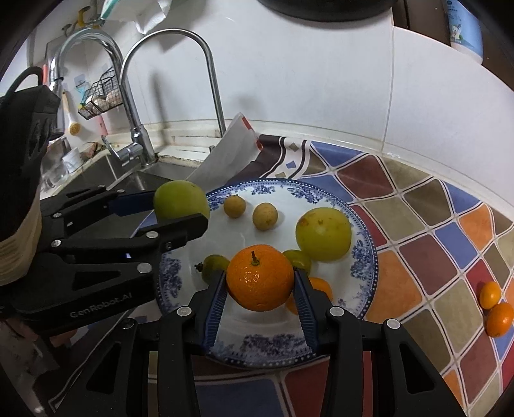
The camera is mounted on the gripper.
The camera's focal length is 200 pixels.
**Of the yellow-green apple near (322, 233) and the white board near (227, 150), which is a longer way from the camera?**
the white board

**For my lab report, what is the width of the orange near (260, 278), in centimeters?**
3.9 cm

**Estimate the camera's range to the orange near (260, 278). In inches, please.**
4.0 in

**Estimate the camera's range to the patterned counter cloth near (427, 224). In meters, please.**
0.195 m

